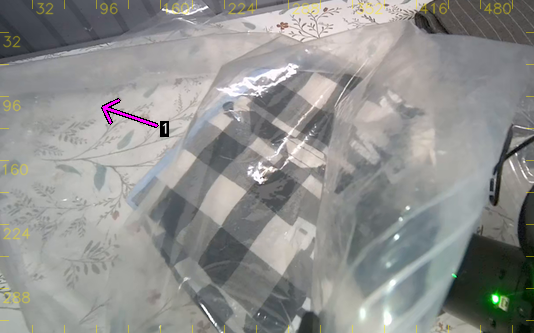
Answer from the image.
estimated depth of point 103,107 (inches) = 18.4
